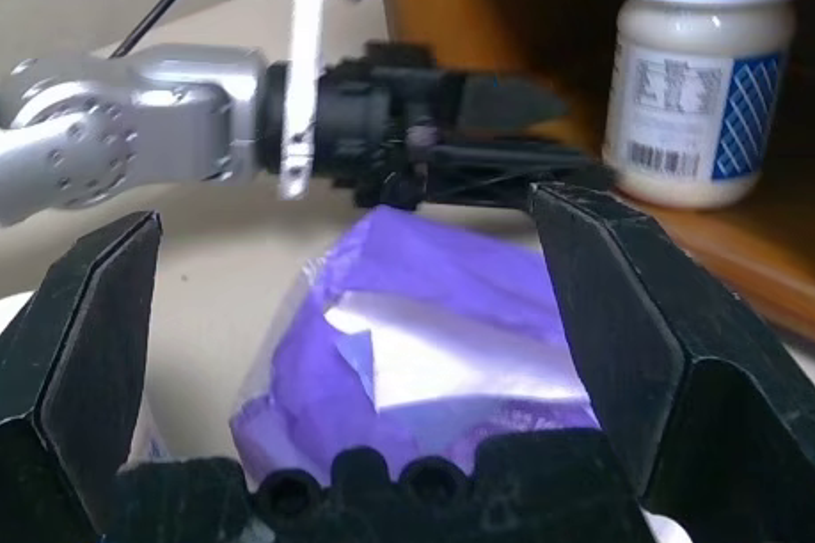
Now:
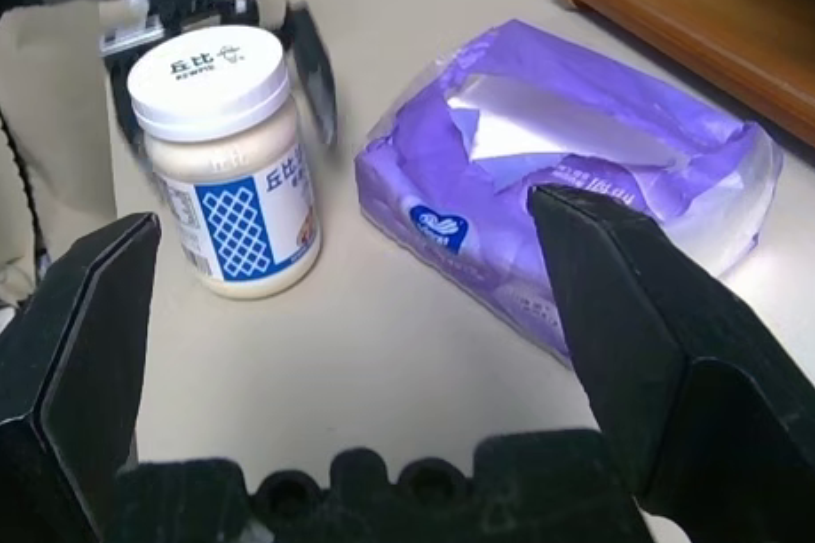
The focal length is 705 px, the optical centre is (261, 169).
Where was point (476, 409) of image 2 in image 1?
out of view
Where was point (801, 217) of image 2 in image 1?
hidden
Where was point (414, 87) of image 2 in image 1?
[286, 312]
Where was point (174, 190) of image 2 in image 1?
out of view
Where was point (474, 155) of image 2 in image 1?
[381, 401]
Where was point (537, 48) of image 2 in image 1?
[417, 240]
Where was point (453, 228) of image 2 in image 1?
hidden
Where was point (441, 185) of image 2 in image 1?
hidden
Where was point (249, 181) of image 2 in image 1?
hidden
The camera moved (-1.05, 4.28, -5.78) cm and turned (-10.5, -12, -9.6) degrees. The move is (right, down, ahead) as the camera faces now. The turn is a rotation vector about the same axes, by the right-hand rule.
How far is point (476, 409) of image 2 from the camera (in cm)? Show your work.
In image 1: out of view, so can't triangulate
Estimated depth ≈ 20.5 cm
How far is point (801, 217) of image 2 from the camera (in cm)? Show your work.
In image 1: hidden, so can't triangulate
Estimated depth ≈ 25.5 cm
